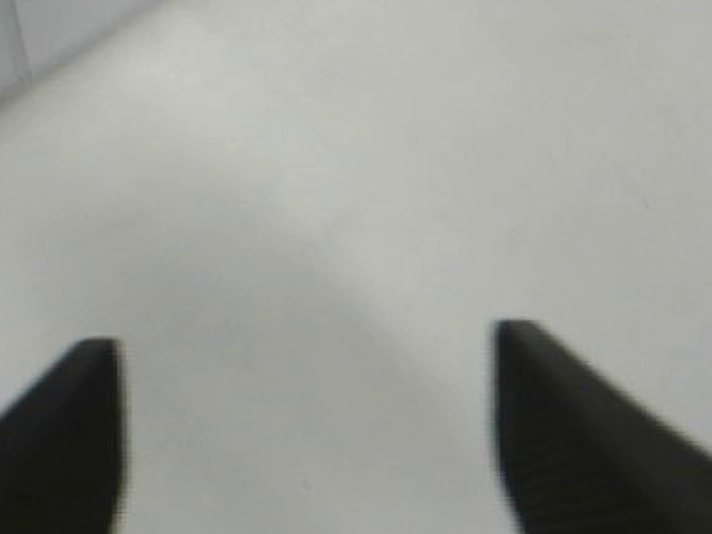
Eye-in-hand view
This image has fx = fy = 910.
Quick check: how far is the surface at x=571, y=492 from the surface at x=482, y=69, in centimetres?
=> 22.0 cm.
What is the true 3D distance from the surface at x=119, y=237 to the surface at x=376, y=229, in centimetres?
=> 7.5 cm.
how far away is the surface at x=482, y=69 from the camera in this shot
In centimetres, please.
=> 30.0 cm.
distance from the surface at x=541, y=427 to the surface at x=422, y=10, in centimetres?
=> 22.2 cm.
